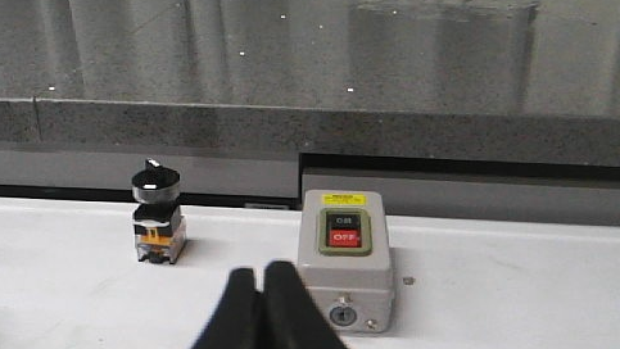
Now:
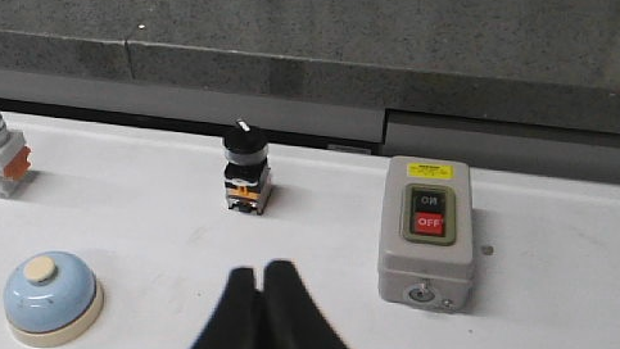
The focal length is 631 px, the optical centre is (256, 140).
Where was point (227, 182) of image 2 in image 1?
[136, 227]
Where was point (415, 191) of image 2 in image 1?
[330, 215]
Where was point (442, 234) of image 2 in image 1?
[358, 245]
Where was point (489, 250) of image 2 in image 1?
[410, 281]
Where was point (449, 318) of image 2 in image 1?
[375, 341]
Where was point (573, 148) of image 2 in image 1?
[481, 185]
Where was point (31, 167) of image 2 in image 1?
out of view
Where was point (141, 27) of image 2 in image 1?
[52, 89]
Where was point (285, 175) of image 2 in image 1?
[200, 230]
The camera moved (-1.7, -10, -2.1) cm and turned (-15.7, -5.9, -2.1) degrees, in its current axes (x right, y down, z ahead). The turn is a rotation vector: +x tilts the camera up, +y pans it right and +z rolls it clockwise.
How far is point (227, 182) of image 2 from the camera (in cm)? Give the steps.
Same point in image 1: (136, 227)
Lens distortion: small
Without the rotation = (136, 227) rotated by (15.7, 5.9, 2.1) degrees = (203, 50)
Shift in y = 50 - 182 = -132 px
Pixels from centre = 50 - 140 = -90 px
Depth = (focal length * move down - pixels from centre * move ahead) / shift = (631 * (-10) - (-90) * (-2.1)) / (-132) = (-6310 - 189) / (-132) = -6499 / (-132) = 49.2 cm
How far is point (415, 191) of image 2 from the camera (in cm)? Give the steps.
Same point in image 1: (330, 215)
Lens distortion: small
Without the rotation = (330, 215) rotated by (15.7, 5.9, 2.1) degrees = (398, 45)
Shift in y = 45 - 191 = -146 px
Pixels from centre = 45 - 140 = -95 px
Depth = (focal length * move down - pixels from centre * move ahead) / shift = (631 * (-10) - (-95) * (-2.1)) / (-146) = (-6310 - 199.5) / (-146) = -6509.5 / (-146) = 44.6 cm
